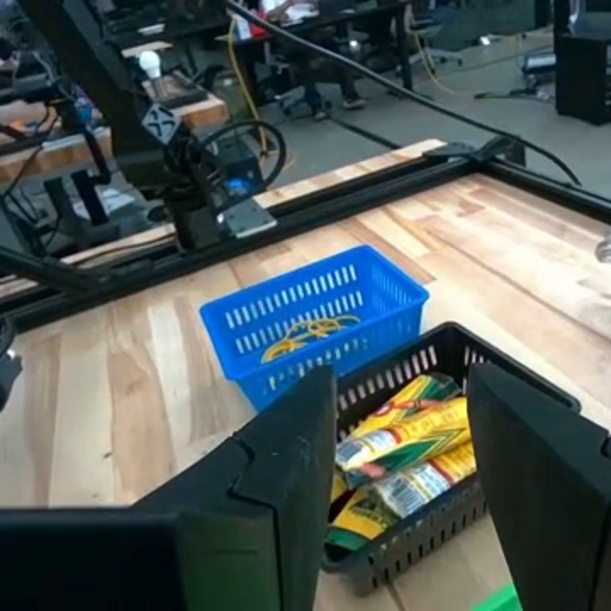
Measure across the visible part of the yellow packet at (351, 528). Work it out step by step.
Real size ~ 3.1 cm
Edge pixels: (335, 544), (380, 502)
Apparent size = sqrt((380 - 335)**2 + (544 - 502)**2) = 62 px
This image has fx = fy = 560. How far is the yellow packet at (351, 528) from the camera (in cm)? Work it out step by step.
Depth = focal length * real size / apparent size = 560 * 3.1 / 62 = 28.0 cm
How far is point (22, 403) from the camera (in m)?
0.477
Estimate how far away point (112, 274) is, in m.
0.610
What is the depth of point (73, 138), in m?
1.449
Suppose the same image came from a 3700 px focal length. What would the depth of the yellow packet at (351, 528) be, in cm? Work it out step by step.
Depth = focal length * real size / apparent size = 3700 * 3.1 / 62 = 185.0 cm
